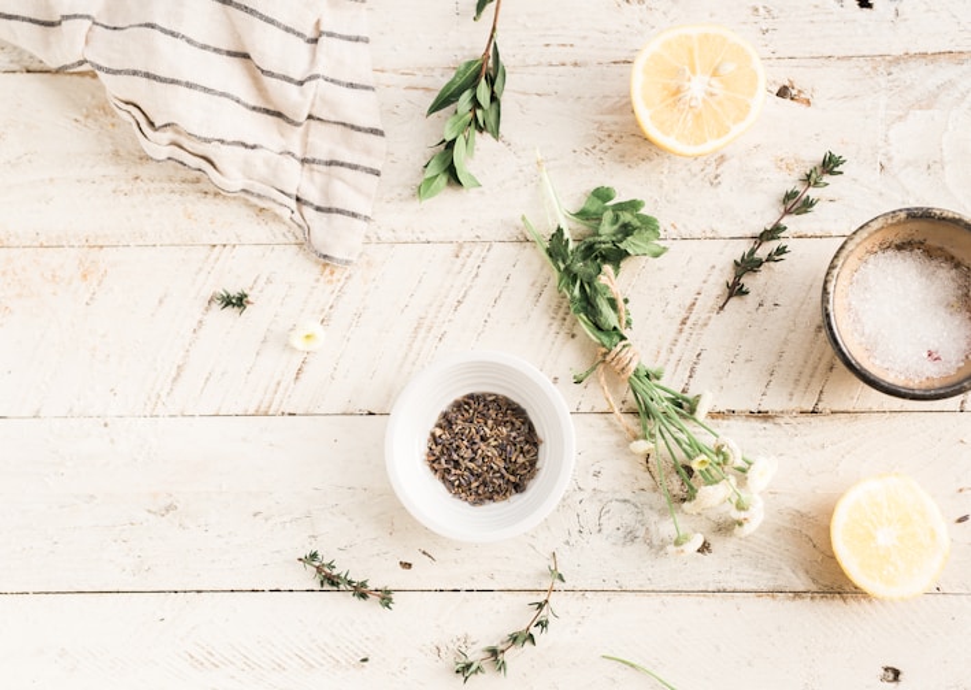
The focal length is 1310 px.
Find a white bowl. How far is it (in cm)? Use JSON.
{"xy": [425, 418], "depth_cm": 64.6}
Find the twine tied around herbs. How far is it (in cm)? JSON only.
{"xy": [618, 355], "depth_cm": 63.2}
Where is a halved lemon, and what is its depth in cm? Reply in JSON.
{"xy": [696, 88], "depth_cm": 62.0}
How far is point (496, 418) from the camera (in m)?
0.647
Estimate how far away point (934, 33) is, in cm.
65.6
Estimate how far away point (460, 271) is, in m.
0.661
